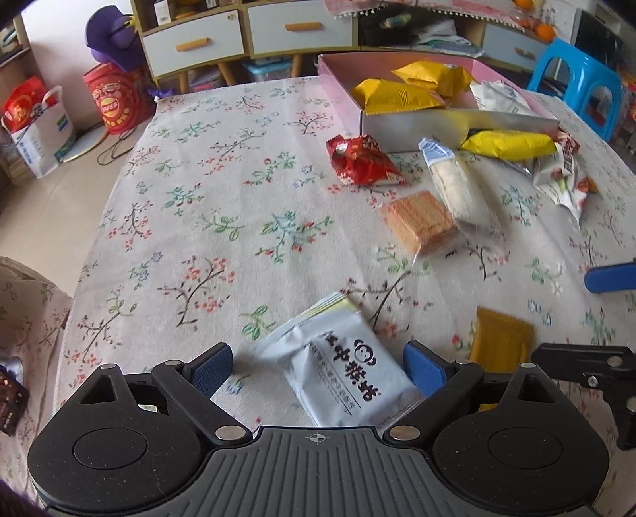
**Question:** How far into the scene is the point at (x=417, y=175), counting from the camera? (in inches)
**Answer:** Close to 9.3 inches.

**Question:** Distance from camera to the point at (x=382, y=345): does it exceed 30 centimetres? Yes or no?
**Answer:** no

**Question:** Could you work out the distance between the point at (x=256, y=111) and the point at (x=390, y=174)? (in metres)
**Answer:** Roughly 0.207 metres.

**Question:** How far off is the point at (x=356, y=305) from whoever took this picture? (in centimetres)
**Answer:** Roughly 17.4 centimetres from the viewpoint.

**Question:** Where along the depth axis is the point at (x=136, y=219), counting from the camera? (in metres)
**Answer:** The depth is 0.226 metres.

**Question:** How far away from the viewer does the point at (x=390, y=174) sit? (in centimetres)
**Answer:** Around 21.4 centimetres.

